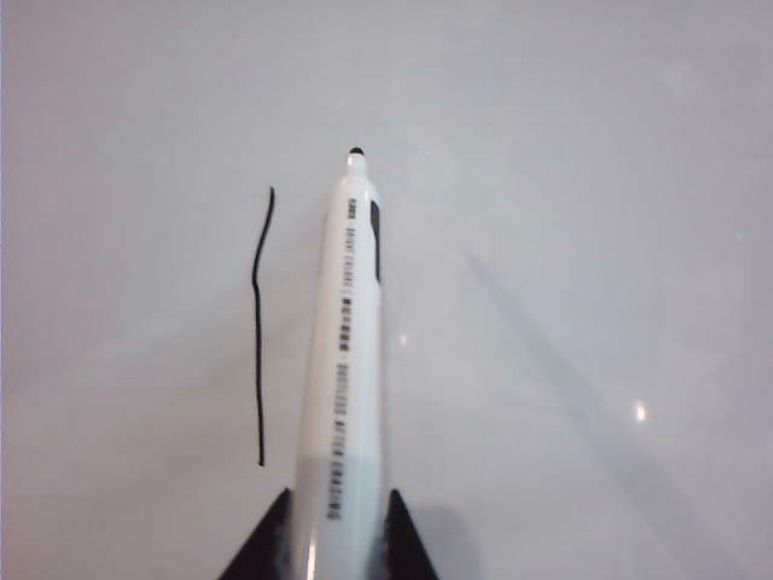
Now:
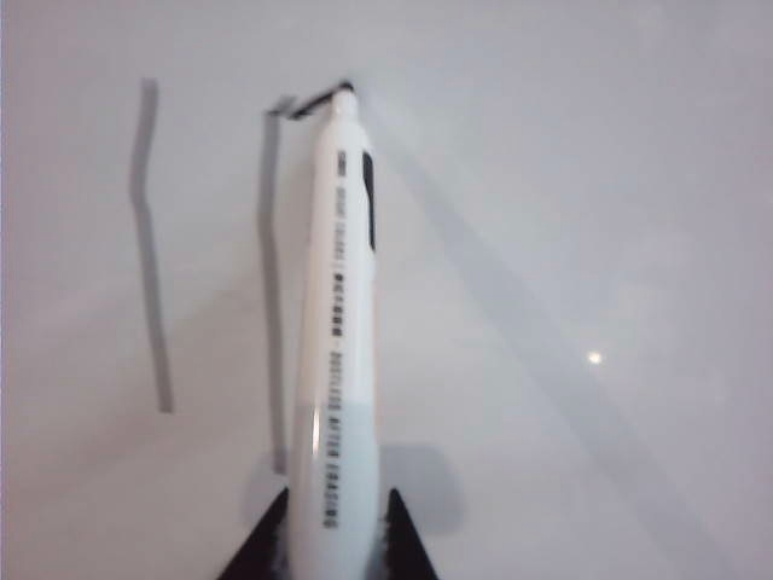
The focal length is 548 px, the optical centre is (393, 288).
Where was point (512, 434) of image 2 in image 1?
[592, 506]
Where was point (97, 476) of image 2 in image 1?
[204, 521]
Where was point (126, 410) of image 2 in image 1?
[239, 463]
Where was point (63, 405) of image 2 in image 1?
[183, 455]
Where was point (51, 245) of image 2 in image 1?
[194, 321]
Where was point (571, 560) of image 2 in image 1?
out of view
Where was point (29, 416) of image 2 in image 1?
[150, 464]
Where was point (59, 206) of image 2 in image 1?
[207, 289]
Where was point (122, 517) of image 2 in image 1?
[222, 561]
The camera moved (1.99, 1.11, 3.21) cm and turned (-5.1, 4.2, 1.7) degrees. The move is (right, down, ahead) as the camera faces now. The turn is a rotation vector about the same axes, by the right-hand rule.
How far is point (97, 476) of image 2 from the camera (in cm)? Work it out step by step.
Same point in image 1: (204, 521)
Lens distortion: small
Corrected for the turn = (204, 521) rotated by (5.1, -4.2, -1.7) degrees = (171, 477)
Parallax in x = 171 - 97 = 74 px
Pixels from centre = 171 - 393 = -222 px
Depth = (focal length · move right - pixels from centre · move ahead) / parallax = (548 · 1.99 - (-222) · 3.21) / 74 = (1090.52 - (-712.62)) / 74 = 1803.14 / 74 = 24.4 cm
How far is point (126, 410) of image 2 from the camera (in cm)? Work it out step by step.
Same point in image 1: (239, 463)
Lens distortion: small
Corrected for the turn = (239, 463) rotated by (5.1, -4.2, -1.7) degrees = (204, 419)
Parallax in x = 204 - 126 = 78 px
Pixels from centre = 204 - 393 = -189 px
Depth = (focal length · move right - pixels from centre · move ahead) / parallax = (548 · 1.99 - (-189) · 3.21) / 78 = (1090.52 - (-606.69)) / 78 = 1697.21 / 78 = 21.8 cm
